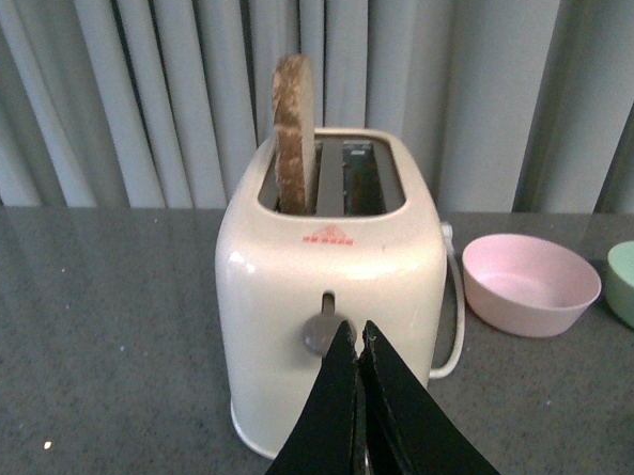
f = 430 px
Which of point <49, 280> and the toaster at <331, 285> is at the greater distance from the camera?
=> point <49, 280>
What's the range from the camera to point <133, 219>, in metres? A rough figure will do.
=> approx. 0.57 m
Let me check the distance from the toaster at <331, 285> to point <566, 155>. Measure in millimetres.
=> approx. 485 mm
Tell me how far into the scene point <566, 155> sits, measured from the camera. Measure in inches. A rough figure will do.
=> approx. 21 in
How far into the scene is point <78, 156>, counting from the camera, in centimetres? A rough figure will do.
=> approx. 57 cm
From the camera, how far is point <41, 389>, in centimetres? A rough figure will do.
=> approx. 32 cm
